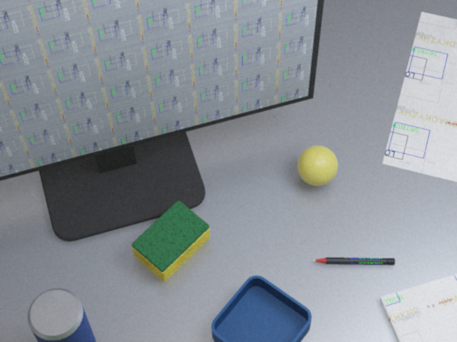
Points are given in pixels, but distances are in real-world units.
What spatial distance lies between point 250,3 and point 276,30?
71 millimetres

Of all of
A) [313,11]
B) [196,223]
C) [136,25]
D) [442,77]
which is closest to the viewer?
[136,25]

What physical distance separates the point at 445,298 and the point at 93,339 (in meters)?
0.46

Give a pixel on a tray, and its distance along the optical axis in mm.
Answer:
(261, 315), 1212 mm

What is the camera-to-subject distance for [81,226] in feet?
4.18

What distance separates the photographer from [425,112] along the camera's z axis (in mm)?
1376

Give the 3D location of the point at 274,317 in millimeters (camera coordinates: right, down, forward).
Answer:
(60, 193, 1210)

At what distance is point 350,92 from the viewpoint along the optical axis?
1.40 metres

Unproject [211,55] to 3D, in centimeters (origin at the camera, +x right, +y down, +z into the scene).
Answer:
(-2.1, -14.5, 115.0)

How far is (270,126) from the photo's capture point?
1368 millimetres

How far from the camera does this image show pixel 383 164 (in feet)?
4.37

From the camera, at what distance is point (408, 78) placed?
55.51 inches

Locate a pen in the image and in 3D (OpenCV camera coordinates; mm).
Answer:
(356, 261), at (173, 122, 1243)

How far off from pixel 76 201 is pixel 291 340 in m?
0.36

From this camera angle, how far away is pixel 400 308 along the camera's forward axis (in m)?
1.21

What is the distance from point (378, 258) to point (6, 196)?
0.53 m

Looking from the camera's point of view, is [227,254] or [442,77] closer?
[227,254]

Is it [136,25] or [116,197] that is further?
[116,197]

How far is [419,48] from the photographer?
1.44m
